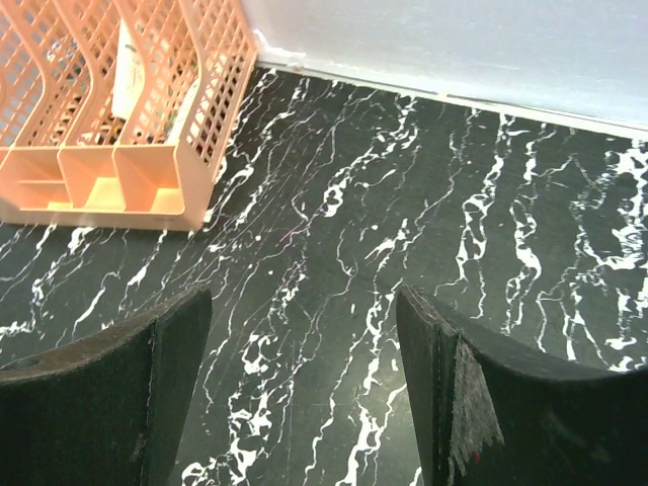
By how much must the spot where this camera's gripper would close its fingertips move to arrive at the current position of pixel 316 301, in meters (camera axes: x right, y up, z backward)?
(-0.001, -0.041, -0.271)

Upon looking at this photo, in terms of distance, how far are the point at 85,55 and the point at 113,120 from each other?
8.8 centimetres

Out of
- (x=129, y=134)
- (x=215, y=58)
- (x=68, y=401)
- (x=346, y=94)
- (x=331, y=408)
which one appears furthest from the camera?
(x=346, y=94)

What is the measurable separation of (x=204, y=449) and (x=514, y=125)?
1.592 feet

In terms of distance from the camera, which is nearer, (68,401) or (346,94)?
(68,401)

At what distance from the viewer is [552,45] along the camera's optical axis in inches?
16.37

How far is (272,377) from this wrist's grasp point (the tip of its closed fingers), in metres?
0.27

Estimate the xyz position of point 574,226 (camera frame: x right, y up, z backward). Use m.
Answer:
(0.252, 0.021, -0.397)

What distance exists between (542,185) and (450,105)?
0.15 m

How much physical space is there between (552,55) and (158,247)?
503 millimetres

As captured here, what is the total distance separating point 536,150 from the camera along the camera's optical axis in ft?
1.46

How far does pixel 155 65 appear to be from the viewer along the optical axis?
515mm

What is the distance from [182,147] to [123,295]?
19.1cm

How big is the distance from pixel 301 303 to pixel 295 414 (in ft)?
0.36

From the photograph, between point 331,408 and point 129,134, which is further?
point 129,134

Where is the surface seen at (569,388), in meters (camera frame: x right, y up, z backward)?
(0.031, -0.018, -0.049)

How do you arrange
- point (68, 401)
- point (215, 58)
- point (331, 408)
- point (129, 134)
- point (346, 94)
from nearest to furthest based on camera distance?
point (68, 401) < point (331, 408) < point (129, 134) < point (215, 58) < point (346, 94)

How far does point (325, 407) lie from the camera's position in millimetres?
373

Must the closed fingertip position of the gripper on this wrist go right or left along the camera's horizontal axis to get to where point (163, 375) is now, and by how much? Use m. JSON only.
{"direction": "left", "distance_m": 0.032}

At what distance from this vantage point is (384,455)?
34.5 cm

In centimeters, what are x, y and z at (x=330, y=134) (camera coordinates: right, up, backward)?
(0.8, 14.6, -51.7)

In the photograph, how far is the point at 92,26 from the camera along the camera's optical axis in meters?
0.51

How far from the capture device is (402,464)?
0.34 m

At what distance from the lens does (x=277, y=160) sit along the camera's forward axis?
20.29 inches

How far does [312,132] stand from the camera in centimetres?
52.4

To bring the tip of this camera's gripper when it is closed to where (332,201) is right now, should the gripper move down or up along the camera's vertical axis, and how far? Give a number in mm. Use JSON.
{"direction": "up", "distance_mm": 69}

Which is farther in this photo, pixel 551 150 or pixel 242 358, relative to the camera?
pixel 551 150
